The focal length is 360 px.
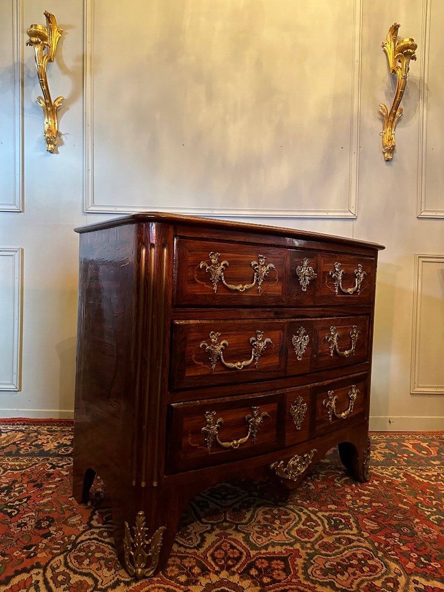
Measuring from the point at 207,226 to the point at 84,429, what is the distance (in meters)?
0.81

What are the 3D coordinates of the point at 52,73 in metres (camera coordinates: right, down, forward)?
(-0.90, -1.19, 1.90)

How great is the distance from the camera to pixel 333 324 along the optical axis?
1331 mm

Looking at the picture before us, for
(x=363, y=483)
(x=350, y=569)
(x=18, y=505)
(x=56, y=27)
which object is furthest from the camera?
(x=56, y=27)

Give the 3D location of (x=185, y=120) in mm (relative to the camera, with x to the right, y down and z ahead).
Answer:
(-199, -953, 1936)

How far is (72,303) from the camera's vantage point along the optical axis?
1.99m

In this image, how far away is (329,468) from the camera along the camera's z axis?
161cm

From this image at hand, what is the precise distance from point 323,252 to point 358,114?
1.19 m

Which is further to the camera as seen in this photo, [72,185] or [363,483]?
[72,185]

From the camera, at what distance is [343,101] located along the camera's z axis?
199 cm

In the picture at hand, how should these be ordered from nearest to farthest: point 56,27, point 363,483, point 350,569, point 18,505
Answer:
point 350,569, point 18,505, point 363,483, point 56,27

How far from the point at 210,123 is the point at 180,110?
174mm

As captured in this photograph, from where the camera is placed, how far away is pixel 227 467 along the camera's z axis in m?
1.08

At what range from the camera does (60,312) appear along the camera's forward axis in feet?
6.52

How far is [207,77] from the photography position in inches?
76.0

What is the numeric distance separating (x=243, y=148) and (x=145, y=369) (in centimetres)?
147

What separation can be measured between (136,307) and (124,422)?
32 cm

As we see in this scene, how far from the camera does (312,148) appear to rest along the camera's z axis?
199 centimetres

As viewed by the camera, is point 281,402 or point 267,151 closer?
point 281,402

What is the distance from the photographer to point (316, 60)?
1.96 metres

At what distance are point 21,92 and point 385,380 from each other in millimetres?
2576

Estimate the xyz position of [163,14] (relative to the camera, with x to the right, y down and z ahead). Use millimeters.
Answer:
(-314, -1501, 1901)
